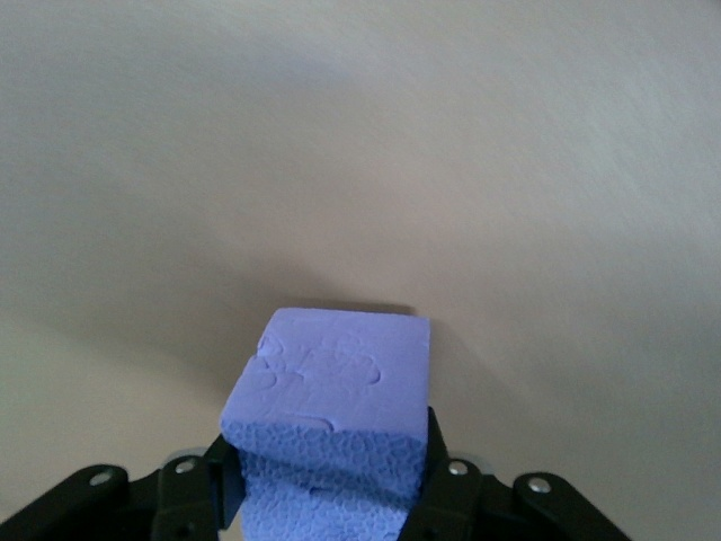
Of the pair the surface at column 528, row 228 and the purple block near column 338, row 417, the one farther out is the surface at column 528, row 228.
